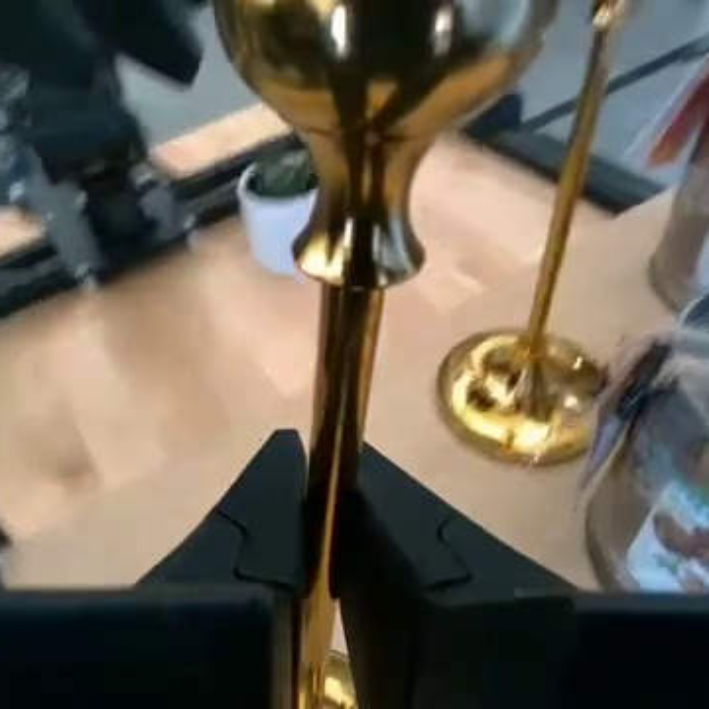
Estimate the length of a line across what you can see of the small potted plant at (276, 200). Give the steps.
Real span ≈ 10.1 cm
Edge pixels: (276, 152), (276, 272)
Apparent span = 272 − 152 = 120 px
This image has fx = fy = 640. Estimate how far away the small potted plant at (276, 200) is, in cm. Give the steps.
Distance = focal length × real span / apparent span = 640 × 10.1 / 120 = 53.9 cm
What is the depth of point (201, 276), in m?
0.581
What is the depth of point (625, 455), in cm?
18.0
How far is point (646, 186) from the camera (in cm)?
55.9
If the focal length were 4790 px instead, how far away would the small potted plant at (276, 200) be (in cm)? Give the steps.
Distance = focal length × real span / apparent span = 4790 × 10.1 / 120 = 403.2 cm
